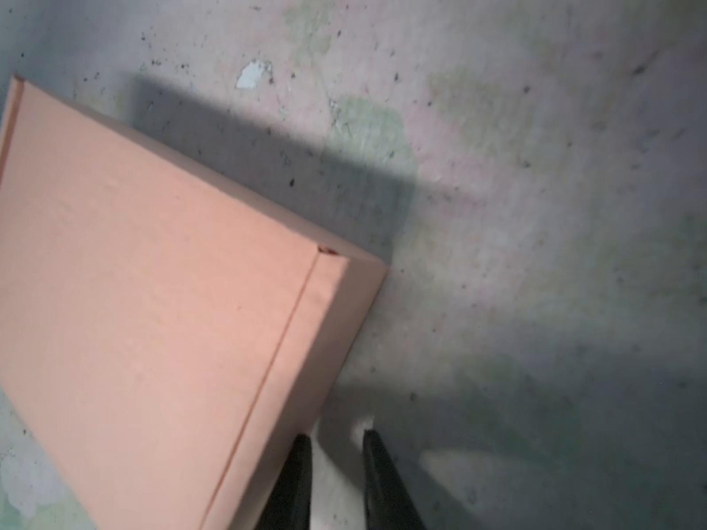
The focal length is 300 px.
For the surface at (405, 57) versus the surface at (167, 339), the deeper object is the surface at (405, 57).
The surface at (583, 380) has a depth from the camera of 8.0 centimetres.
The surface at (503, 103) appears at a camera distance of 9.0 centimetres.
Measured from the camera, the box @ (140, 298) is 8.4 centimetres away.
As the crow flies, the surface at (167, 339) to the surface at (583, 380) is 11.0 centimetres.
